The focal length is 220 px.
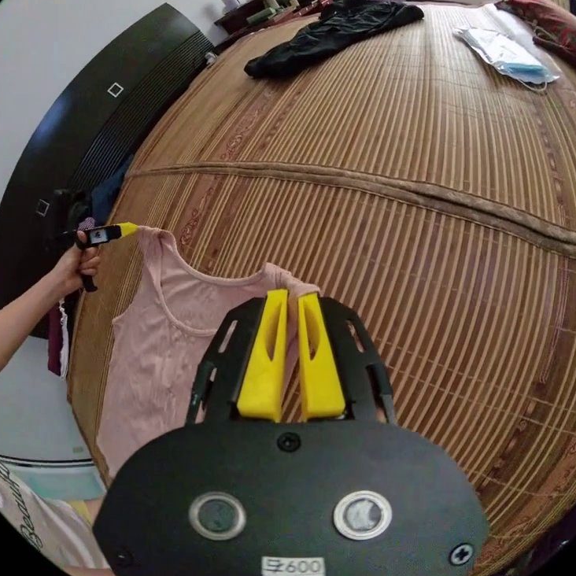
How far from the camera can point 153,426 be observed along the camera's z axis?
0.395m

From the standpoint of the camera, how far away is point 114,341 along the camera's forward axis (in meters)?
0.536

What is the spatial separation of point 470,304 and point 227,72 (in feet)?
4.024

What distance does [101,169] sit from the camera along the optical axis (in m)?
0.942

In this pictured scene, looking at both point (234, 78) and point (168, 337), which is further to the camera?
point (234, 78)

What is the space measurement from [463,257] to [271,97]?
0.586 metres

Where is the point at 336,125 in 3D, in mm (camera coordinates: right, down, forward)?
(90, -297, 332)

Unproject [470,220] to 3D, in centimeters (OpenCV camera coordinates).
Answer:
(23.1, -7.8, 21.3)

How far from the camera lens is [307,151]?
0.349 m

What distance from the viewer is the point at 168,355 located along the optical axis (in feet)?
1.349

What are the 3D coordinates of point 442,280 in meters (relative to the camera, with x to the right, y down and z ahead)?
(0.183, -0.005, 0.225)

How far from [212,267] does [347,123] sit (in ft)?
1.207

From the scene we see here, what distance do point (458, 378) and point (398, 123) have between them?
0.385m

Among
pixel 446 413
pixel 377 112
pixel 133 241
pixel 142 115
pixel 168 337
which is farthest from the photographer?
pixel 142 115

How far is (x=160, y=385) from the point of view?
0.407 metres

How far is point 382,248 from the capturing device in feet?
0.866

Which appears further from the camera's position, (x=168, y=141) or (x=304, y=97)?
(x=168, y=141)

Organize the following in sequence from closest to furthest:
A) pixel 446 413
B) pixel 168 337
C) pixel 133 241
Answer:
pixel 446 413 < pixel 168 337 < pixel 133 241

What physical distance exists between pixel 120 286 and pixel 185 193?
0.366 meters

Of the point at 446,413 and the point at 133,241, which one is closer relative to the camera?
the point at 446,413

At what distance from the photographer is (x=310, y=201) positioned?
0.323 m

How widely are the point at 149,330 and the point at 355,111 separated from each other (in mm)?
643

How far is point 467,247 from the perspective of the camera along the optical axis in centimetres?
21.3
